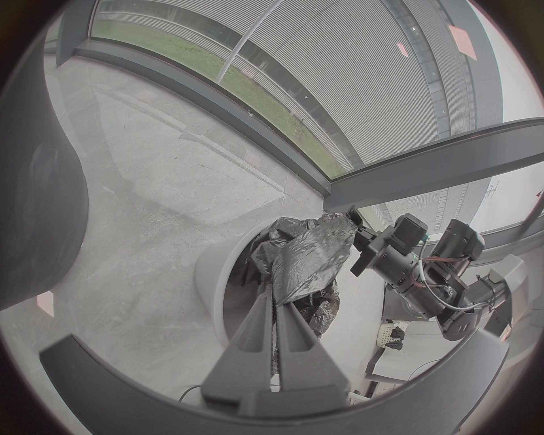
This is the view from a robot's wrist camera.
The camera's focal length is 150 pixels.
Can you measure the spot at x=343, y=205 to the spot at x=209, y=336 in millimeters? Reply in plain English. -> approx 700 mm
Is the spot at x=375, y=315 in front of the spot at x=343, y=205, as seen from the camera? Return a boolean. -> false
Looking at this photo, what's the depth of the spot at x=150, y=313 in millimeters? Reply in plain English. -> I'd say 234 mm.
